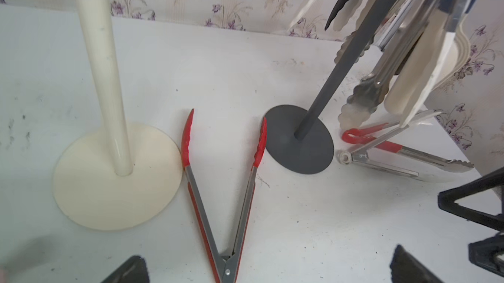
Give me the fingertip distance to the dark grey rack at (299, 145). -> ~34.0 cm.
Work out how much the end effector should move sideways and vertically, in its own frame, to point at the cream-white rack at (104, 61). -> Left 12.7 cm and up 4.3 cm.
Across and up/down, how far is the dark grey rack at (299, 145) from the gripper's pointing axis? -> Right 4.8 cm and down 13.5 cm.
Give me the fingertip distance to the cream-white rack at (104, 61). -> ~18.5 cm.
